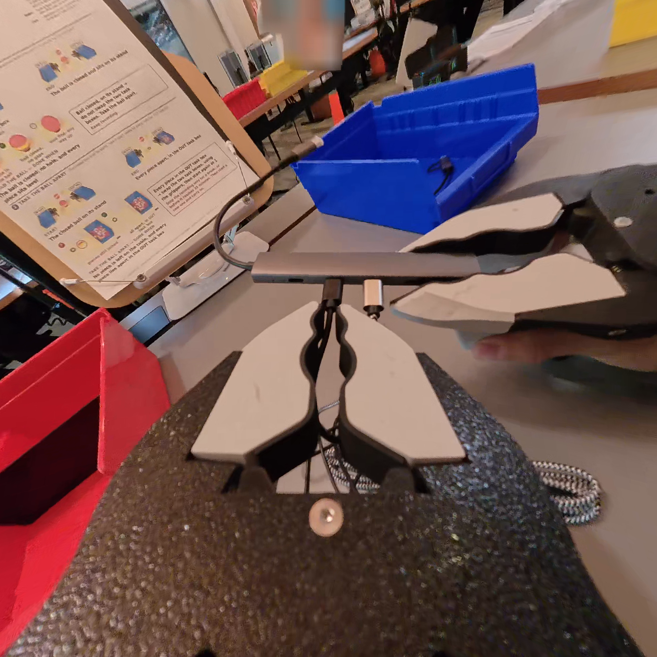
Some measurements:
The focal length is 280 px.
distant one of the blue bin seen at (462, 149), the silver plug seen at (372, 292) = the blue bin
the point at (392, 267) camera range = 147 mm
the red bin seen at (71, 391) z distance from camera = 386 mm
distance from camera to the table seen at (549, 426) = 186 mm
closer to camera (the point at (551, 113) vs the point at (324, 656)) = the point at (324, 656)
